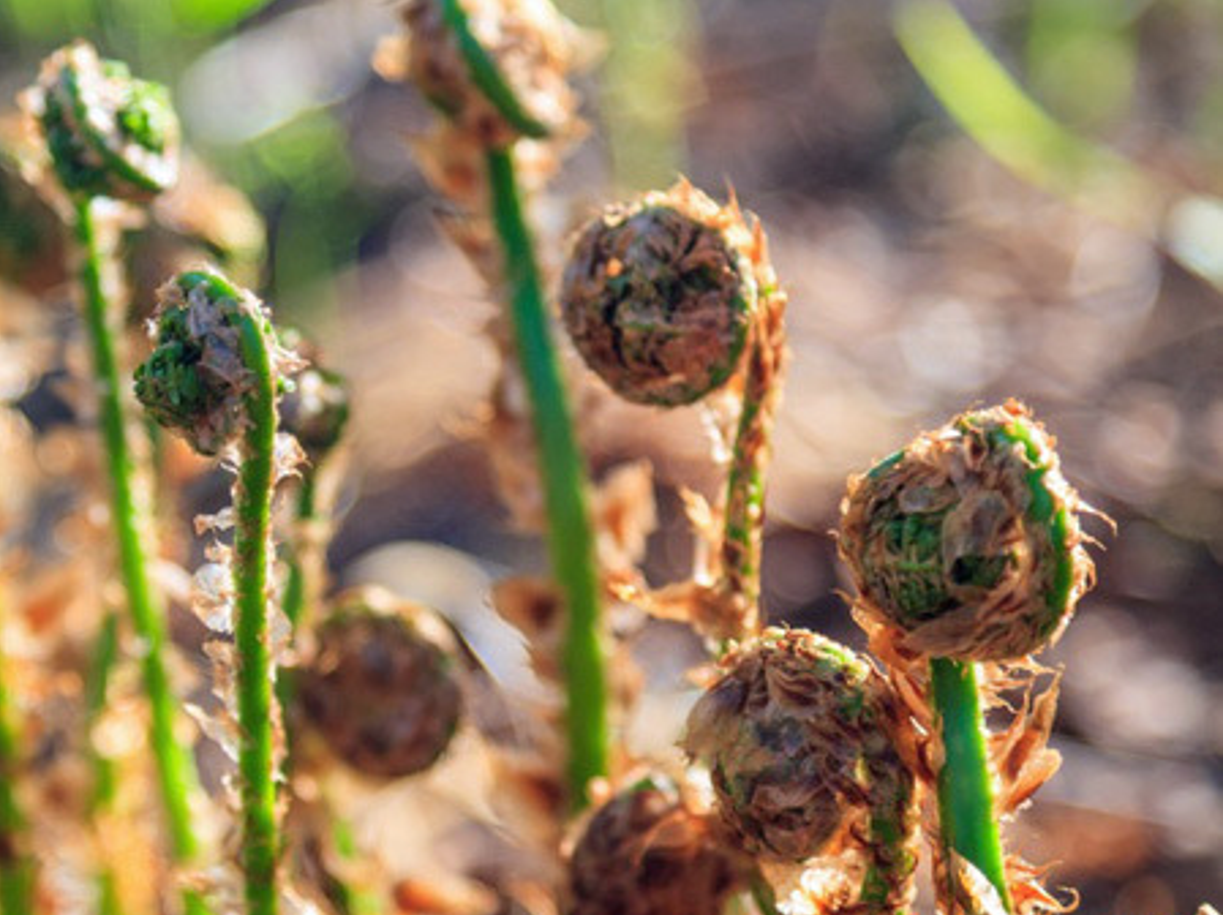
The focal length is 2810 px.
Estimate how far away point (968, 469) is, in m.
0.271
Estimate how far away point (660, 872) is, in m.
0.329
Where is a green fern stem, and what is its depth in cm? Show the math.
Pixel: (559, 486)
Opposite edges: (505, 148), (581, 807)
Span in pixels = sqrt((581 - 505)**2 + (807 - 148)**2) = 663 px
Real span ~ 8.5 cm
Distance from the camera = focal length * real span / span in pixels = 2810 * 8.5 / 663 = 36.0 cm
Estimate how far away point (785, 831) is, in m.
0.284
